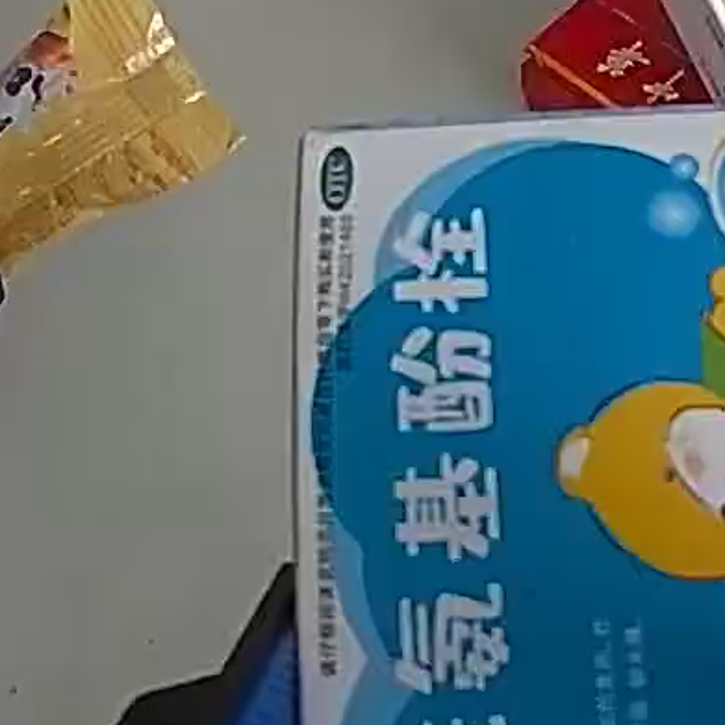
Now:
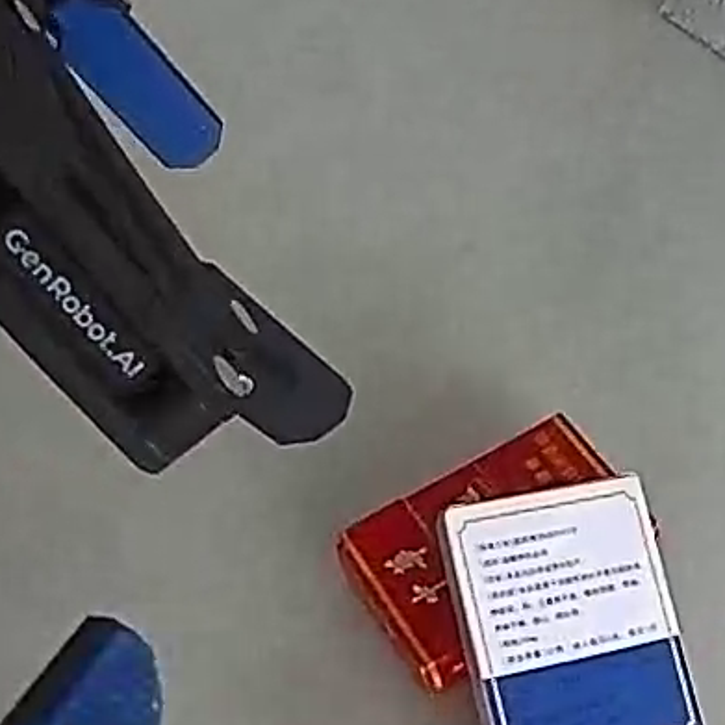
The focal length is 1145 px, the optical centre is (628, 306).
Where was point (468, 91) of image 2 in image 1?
out of view
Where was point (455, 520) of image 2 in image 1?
out of view
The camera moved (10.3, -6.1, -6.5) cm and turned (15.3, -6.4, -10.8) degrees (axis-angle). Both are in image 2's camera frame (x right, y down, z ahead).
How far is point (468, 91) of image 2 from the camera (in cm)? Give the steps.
Same point in image 1: out of view, so can't triangulate
Depth ≈ 54.4 cm
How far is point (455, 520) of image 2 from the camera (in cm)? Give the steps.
Same point in image 1: out of view, so can't triangulate
Depth ≈ 32.1 cm
